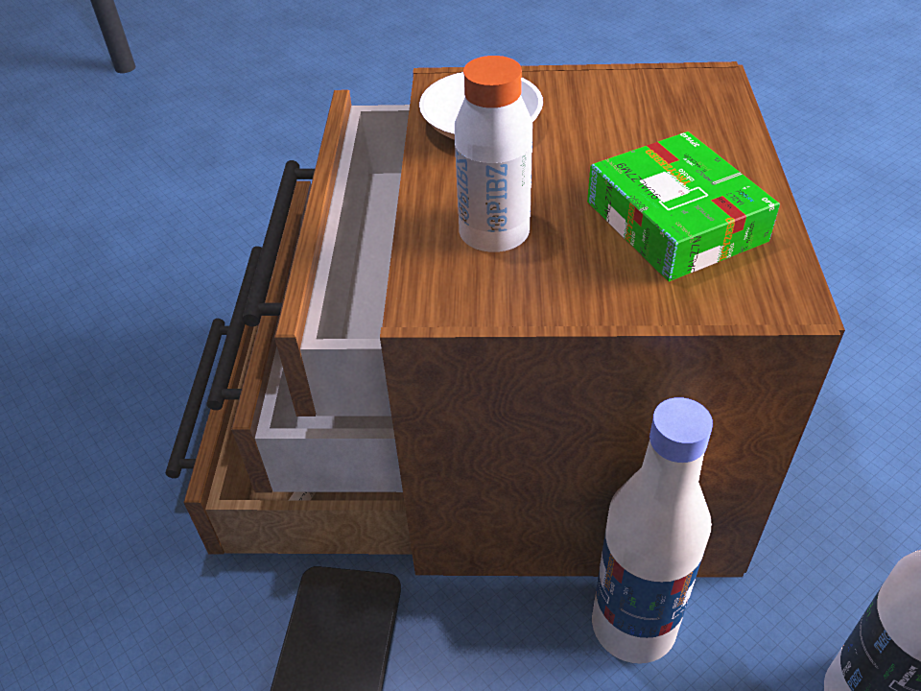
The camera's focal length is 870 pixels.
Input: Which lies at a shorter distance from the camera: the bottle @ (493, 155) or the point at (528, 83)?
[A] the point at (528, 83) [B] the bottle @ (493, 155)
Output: B
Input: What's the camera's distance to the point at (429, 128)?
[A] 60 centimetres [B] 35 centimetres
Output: A
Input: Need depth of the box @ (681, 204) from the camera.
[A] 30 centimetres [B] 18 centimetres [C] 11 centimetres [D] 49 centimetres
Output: D
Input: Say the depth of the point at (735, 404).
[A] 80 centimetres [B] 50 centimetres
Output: B
